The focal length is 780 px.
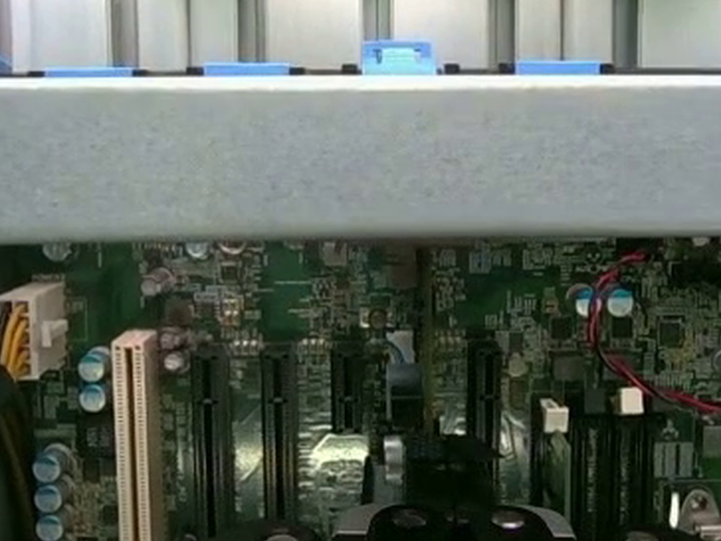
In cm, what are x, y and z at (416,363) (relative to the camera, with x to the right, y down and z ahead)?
(1.7, 2.7, 23.4)

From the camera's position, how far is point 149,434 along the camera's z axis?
9.23 inches

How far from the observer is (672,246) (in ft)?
0.747

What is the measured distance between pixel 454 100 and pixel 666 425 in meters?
0.192

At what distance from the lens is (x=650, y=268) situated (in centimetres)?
23.1

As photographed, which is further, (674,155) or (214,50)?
(214,50)

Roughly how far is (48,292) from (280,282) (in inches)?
2.55

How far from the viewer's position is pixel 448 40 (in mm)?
243

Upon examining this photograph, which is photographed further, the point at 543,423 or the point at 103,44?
the point at 103,44

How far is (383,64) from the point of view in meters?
0.111

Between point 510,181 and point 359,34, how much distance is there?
0.581 feet

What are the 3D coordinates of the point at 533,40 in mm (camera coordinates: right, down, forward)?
(56, -74, 243)

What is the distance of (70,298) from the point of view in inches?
9.33

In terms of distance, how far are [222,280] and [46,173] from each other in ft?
0.512

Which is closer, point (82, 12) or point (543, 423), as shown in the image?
point (543, 423)

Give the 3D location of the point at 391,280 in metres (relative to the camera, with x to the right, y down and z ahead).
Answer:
(0.009, 0.003, 0.234)

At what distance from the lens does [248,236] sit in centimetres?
8.2

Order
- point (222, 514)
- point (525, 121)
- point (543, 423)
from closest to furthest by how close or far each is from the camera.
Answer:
point (525, 121) < point (543, 423) < point (222, 514)

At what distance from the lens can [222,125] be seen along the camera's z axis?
0.079 m

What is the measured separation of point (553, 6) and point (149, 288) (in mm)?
153

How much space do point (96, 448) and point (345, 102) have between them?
0.194m

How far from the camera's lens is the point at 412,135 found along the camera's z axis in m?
0.079

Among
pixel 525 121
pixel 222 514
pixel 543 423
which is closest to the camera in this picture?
pixel 525 121
